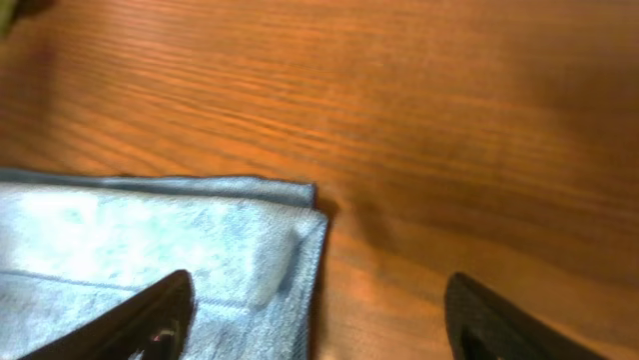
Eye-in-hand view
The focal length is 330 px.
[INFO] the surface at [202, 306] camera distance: 0.170m.
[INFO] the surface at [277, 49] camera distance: 0.215m.
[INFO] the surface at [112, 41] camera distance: 0.249m.
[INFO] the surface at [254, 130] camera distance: 0.205m.
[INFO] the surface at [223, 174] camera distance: 0.202m.
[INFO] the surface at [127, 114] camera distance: 0.229m.
